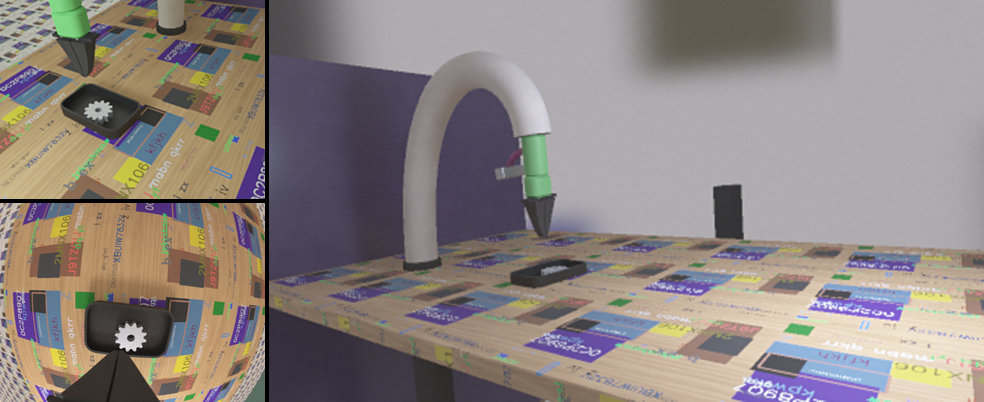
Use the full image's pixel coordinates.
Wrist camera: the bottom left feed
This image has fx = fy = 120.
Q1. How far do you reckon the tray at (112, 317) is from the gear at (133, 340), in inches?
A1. Just about 2.2in.

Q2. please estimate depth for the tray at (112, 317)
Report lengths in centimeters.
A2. It's roughly 21.2cm from the lens.

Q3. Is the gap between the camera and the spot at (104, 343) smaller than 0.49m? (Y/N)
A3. Y

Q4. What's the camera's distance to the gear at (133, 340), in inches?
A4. 8.1in from the camera.

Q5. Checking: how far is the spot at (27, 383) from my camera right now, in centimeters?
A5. Around 22.6cm.

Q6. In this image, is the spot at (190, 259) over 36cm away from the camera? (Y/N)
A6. N

